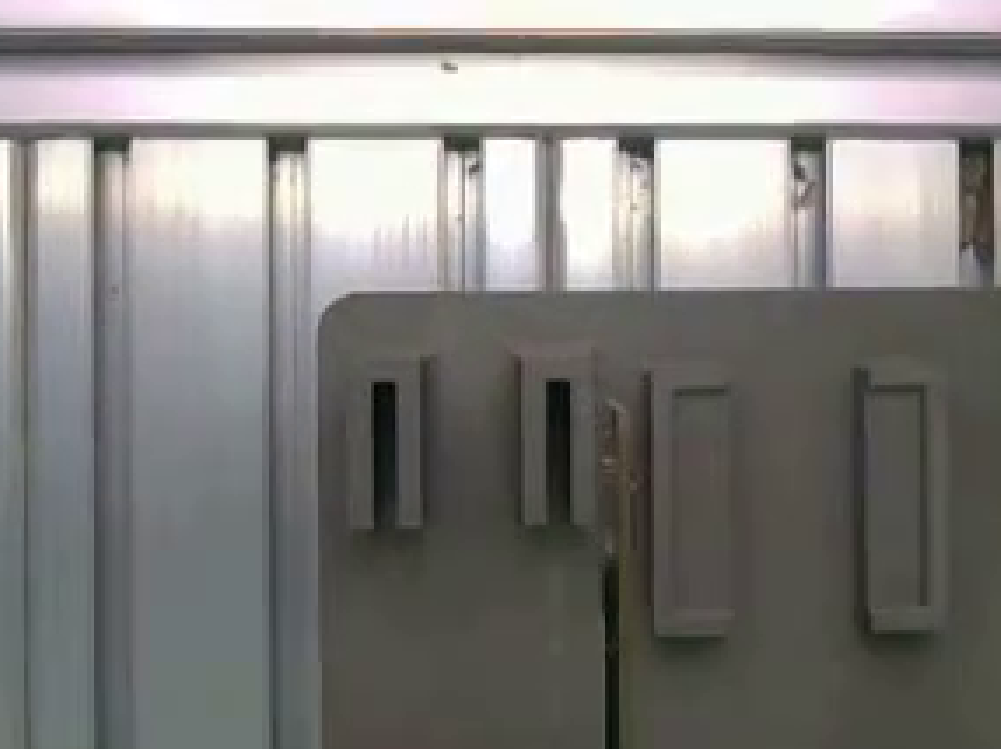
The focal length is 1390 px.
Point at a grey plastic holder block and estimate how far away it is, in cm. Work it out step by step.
Position in the image: (904, 467)
Edges: (901, 362), (906, 631)
Span in the image = sqrt((906 - 901)^2 + (631 - 362)^2) = 269 px
True span ≈ 5.9 cm
Depth = focal length * true span / span in the image = 1390 * 5.9 / 269 = 30.5 cm
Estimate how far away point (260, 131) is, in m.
0.317
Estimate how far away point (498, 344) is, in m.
0.309
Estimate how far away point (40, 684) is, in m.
0.313
